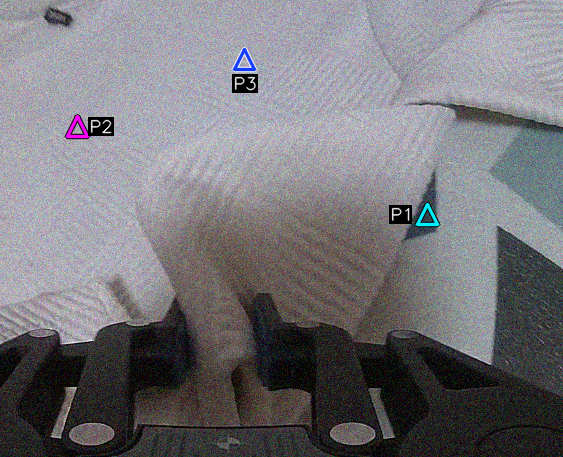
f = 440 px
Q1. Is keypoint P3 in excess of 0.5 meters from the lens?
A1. No

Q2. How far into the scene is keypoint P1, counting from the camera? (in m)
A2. 0.192 meters

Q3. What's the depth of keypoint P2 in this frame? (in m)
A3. 0.269 meters

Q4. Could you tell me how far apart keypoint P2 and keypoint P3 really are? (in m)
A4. 0.121 meters

